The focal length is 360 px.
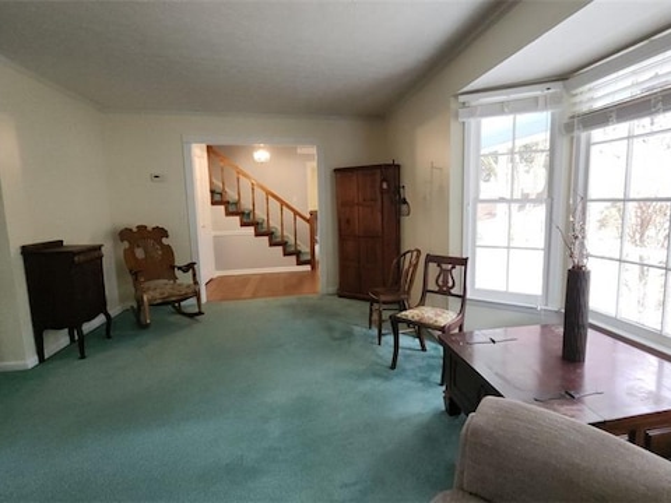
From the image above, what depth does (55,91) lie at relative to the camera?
3533 mm

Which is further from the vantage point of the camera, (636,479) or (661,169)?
(661,169)

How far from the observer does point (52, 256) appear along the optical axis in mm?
3032

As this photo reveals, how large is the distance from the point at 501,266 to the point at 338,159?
2688mm

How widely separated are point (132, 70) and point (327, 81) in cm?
160

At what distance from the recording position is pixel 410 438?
73.5 inches

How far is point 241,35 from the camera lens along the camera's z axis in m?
2.44

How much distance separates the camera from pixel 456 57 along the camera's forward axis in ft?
8.75

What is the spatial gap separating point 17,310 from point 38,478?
1688 mm

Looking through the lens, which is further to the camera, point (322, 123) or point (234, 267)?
point (234, 267)

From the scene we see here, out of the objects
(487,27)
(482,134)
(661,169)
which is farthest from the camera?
(482,134)

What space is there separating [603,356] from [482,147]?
6.00 feet

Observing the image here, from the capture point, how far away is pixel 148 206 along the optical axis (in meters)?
4.58

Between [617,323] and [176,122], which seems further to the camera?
[176,122]

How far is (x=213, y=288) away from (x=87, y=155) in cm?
238

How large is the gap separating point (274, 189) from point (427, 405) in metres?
5.78

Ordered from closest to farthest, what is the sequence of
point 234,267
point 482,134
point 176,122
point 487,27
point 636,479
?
point 636,479
point 487,27
point 482,134
point 176,122
point 234,267

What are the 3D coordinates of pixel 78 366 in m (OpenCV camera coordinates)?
(-1.97, 0.90, 3.02)

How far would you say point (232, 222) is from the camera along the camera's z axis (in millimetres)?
6755

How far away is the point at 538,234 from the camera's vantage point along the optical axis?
2.66 meters

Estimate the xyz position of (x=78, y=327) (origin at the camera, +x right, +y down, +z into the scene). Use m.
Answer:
(-2.05, 0.61, 3.14)

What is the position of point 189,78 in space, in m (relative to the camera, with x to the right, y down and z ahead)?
(-1.26, -1.52, 3.32)

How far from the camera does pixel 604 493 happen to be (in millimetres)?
762
